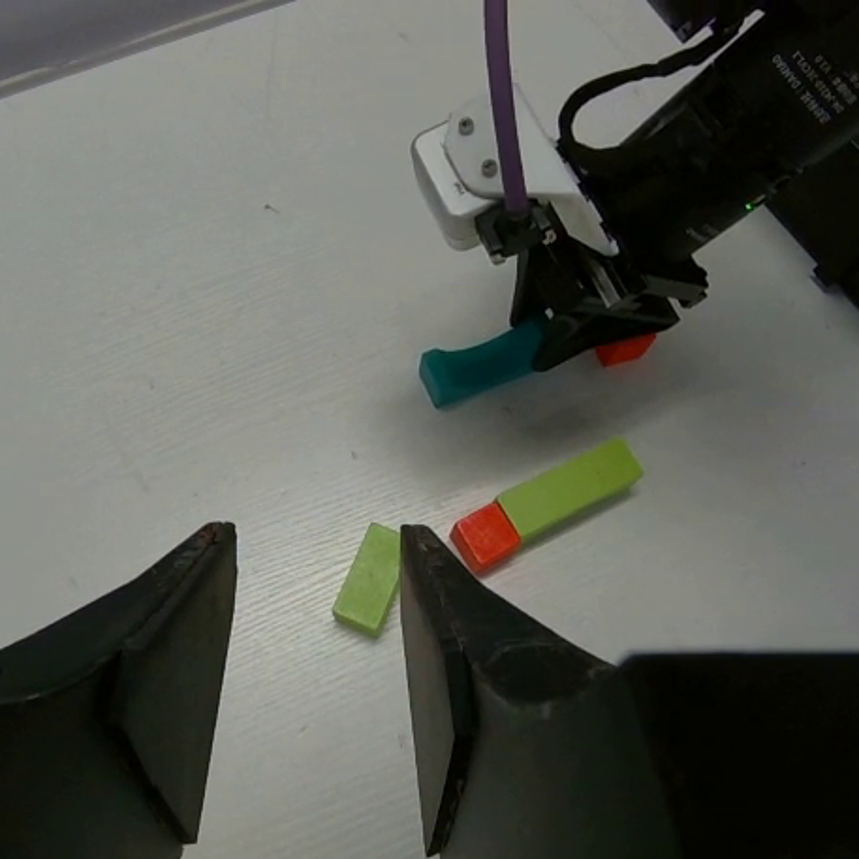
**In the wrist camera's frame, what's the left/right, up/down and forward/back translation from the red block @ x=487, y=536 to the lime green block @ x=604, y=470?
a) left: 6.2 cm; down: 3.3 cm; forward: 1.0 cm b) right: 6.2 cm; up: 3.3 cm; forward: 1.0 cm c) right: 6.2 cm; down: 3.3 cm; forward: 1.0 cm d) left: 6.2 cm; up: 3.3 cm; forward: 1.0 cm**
b) right: 6.2 cm; up: 3.3 cm; forward: 1.0 cm

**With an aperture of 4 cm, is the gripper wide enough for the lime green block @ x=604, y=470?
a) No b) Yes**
b) Yes

